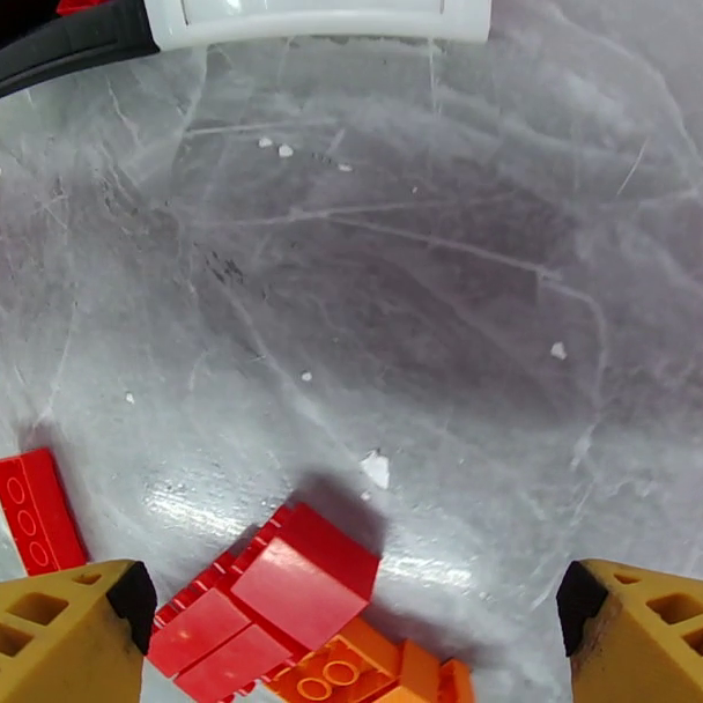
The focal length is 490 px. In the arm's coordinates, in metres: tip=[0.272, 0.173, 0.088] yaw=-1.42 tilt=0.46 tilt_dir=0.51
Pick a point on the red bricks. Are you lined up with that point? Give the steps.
Red bricks: pixel (305, 578)
Where the gripper would land: (397, 481)
Offset right in the picture ≈ -0.025 m
Offset up in the picture ≈ -0.026 m
Picture right, in the arm's axes = (cos(yaw), sin(yaw)) = (cos(-1.42), sin(-1.42)) = (0.150, -0.989)
Picture up, in the arm's axes = (-sin(yaw), cos(yaw)) = (0.989, 0.150)
Move = offset right · picture right + offset up · picture up = -0.025 · (0.150, -0.989) + (-0.026) · (0.989, 0.150) = (-0.029, 0.021) m
Goal = tip + move = (0.272, 0.173) + (-0.029, 0.021) = (0.243, 0.194) m
Distance to move = √((-0.029)² + 0.021²) = 0.036 m
Lined up (within 0.02 m)? 0.036 ≥ 0.02, so no
